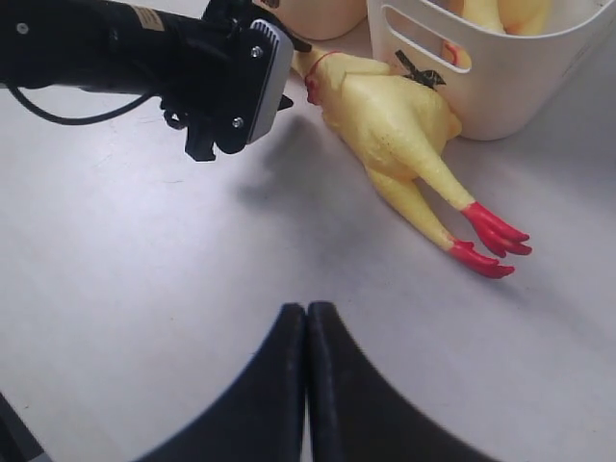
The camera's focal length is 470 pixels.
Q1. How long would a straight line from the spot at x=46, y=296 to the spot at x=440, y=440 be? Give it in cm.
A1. 45.2 cm.

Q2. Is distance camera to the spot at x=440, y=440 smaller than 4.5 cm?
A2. No.

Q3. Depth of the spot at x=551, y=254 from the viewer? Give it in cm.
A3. 37.7 cm.

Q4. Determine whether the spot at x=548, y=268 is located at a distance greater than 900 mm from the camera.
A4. No.

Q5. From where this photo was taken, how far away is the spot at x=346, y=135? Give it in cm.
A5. 41.1 cm.

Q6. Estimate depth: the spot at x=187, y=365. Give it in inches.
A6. 15.3 in.

